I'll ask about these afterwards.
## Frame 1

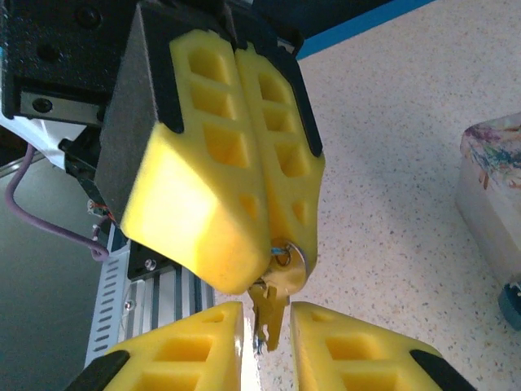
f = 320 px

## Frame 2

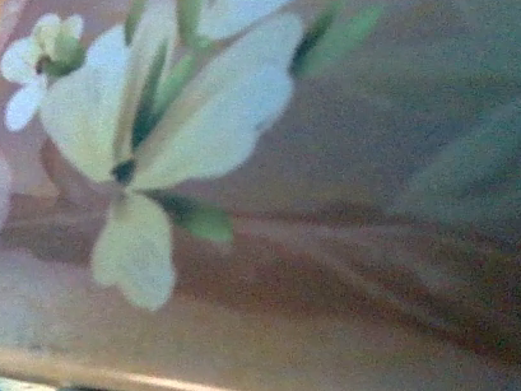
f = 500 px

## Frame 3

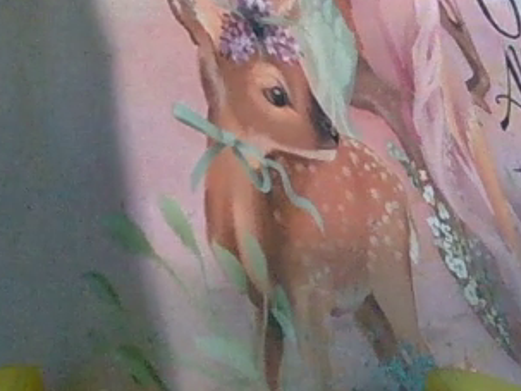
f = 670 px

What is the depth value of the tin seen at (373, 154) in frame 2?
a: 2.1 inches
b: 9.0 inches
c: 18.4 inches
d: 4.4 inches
a
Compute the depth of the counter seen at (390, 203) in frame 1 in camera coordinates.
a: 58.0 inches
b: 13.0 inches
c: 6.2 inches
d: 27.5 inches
b
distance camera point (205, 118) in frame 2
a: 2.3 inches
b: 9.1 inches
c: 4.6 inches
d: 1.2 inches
a
